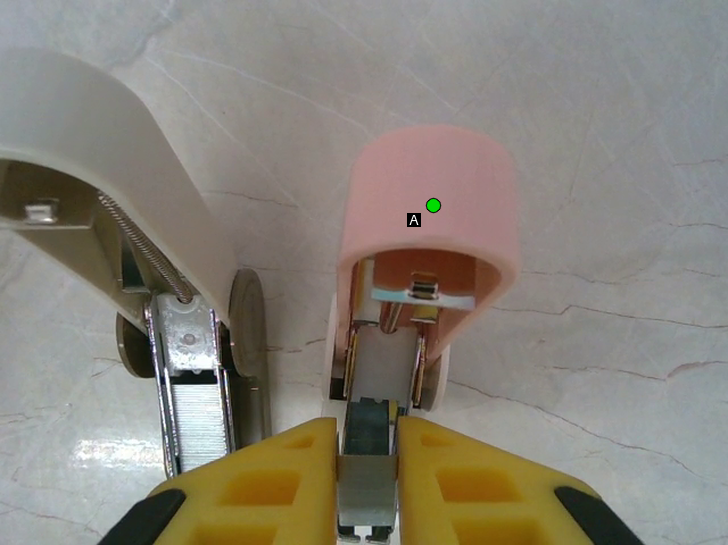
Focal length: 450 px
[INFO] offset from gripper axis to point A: right by 7 mm, up by 58 mm
